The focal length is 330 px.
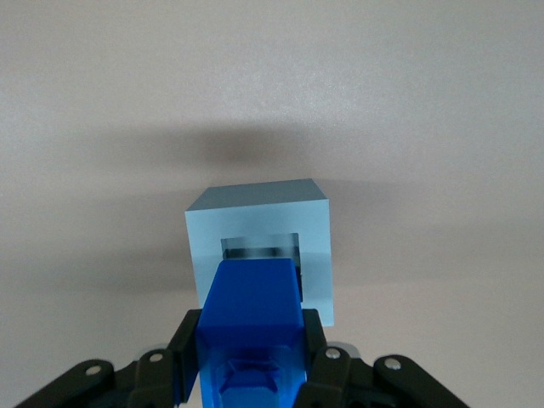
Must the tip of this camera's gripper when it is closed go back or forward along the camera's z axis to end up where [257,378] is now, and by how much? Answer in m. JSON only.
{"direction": "back", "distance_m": 0.038}

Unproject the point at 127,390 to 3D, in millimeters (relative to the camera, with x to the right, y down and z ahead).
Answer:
(-42, 52, 91)

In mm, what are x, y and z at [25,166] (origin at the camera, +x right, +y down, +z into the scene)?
(-211, -32, 273)

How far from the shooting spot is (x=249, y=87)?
10.38 inches

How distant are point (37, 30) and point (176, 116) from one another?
0.120 metres

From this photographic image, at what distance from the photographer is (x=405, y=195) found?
28.8cm

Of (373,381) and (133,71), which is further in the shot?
(133,71)

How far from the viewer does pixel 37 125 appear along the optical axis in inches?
10.47

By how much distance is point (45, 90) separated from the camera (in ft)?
0.853

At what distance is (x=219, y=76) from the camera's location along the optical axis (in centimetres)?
26.1

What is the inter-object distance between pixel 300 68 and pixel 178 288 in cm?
22.1

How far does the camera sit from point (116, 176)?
27.8cm

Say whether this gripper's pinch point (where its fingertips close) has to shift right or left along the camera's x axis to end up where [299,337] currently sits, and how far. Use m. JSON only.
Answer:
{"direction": "right", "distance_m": 0.019}

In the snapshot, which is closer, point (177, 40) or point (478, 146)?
point (177, 40)

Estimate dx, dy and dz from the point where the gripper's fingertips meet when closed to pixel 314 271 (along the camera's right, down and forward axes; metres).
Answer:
(0.035, -0.009, 0.062)

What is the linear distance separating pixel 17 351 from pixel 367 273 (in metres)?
0.344

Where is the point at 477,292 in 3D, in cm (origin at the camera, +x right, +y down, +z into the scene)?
(19.4, 8.5, 31.2)

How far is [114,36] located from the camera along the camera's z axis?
0.827 ft

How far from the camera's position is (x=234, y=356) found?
126mm

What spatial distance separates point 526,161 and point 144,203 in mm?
336

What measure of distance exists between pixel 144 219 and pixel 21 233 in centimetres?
11.0

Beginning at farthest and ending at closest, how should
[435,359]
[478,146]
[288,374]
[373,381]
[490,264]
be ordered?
[435,359]
[490,264]
[478,146]
[288,374]
[373,381]

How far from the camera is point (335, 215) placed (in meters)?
0.290

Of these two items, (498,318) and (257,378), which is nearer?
(257,378)

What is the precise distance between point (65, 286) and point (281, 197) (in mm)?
229

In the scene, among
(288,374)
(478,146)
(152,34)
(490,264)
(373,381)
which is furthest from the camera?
(490,264)

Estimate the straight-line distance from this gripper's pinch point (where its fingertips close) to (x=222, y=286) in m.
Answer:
0.022
